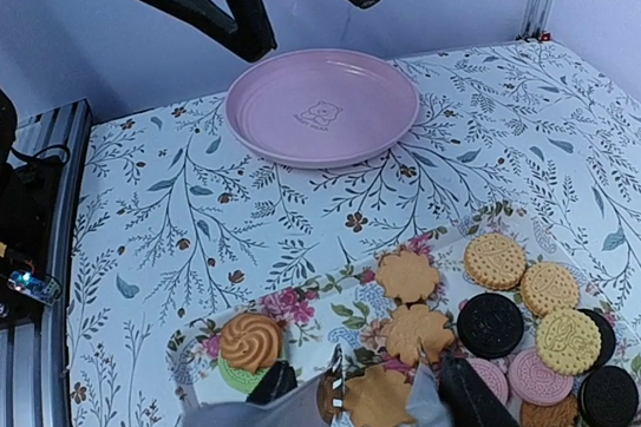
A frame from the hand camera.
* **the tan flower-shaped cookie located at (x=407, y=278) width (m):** 0.041
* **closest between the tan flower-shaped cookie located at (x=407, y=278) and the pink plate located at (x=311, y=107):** tan flower-shaped cookie
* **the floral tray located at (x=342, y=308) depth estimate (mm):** 264
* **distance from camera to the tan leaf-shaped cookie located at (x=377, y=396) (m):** 0.208
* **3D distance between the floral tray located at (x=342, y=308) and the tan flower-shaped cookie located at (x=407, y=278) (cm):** 4.9
